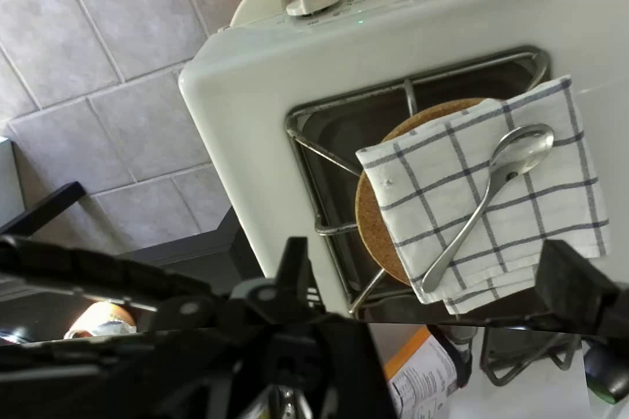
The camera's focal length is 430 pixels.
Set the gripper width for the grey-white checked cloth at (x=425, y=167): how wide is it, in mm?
~155 millimetres
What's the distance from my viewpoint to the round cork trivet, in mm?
~364 millimetres
